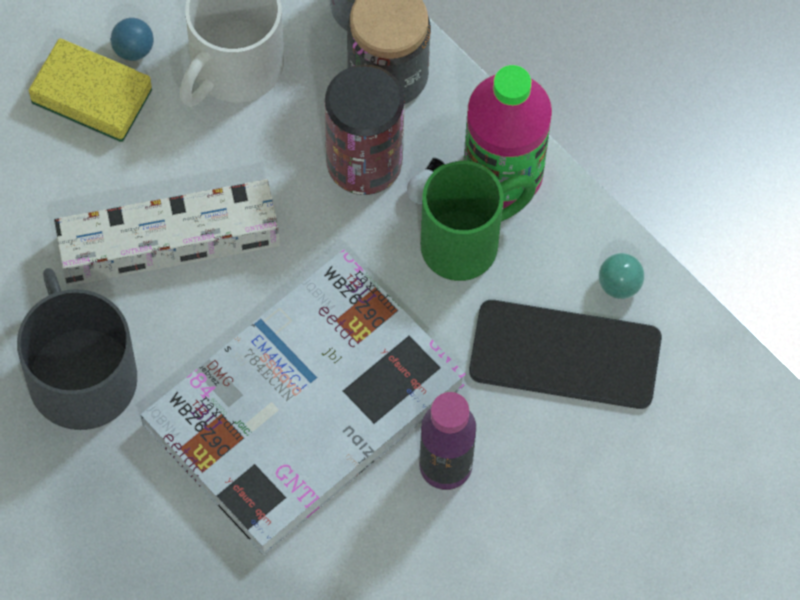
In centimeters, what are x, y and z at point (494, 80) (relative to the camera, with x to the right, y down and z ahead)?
(7.6, -17.7, 232.6)

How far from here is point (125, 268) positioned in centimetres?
242.5

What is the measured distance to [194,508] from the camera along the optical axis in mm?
2357

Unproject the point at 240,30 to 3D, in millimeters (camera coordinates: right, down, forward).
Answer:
(-140, -237, 2527)

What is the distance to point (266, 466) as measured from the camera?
234.5 centimetres

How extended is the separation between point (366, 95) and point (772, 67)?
1.267 meters

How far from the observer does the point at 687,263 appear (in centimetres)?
343.1

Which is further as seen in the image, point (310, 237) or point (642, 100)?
point (642, 100)

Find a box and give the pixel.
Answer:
(167, 232)

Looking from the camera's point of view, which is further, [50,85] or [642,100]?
[642,100]

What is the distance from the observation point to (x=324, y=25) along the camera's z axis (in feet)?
8.315

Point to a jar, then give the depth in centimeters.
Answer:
(392, 40), 241.1 centimeters

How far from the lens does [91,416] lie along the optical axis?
2.358m

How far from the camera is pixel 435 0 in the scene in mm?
3566

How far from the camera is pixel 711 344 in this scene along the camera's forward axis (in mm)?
2420

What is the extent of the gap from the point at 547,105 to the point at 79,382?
45.1 cm

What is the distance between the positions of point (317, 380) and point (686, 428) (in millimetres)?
309

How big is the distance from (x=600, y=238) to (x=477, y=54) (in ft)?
3.647
